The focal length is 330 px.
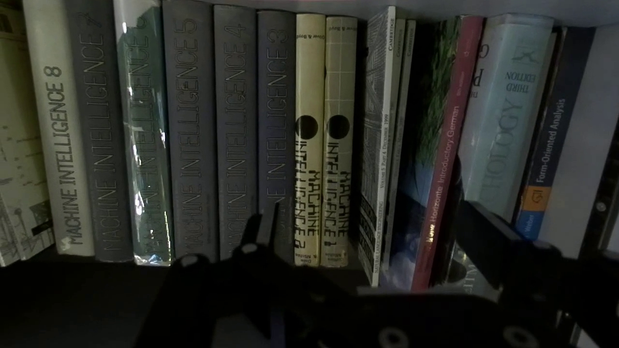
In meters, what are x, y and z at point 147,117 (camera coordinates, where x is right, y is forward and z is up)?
(-0.145, 0.306, 0.052)

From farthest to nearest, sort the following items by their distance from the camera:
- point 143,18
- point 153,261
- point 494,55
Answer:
point 153,261 → point 143,18 → point 494,55

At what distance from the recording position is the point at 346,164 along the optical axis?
33.1cm

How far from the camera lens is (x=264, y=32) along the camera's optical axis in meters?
0.30

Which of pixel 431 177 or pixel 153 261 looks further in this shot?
pixel 153 261

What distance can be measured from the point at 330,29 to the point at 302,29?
0.03 m

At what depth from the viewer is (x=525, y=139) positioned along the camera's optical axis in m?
0.29

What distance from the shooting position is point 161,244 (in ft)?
1.12

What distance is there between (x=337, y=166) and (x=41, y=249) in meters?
0.31

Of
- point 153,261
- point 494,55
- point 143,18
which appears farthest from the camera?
point 153,261

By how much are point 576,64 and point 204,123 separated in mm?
325

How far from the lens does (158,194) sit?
32.8 cm

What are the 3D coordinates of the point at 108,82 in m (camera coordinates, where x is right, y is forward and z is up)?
(-0.177, 0.300, 0.083)

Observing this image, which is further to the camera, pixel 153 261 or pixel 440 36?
pixel 153 261

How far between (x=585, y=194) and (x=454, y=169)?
0.333 feet

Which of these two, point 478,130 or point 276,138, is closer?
point 478,130

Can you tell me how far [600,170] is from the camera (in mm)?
258

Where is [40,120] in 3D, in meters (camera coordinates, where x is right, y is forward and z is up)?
(-0.250, 0.313, 0.050)

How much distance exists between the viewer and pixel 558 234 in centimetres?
29.5

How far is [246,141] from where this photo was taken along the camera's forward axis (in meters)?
0.32

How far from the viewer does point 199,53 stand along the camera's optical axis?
0.29 metres

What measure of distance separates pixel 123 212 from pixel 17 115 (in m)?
0.13

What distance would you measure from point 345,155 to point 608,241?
0.22m
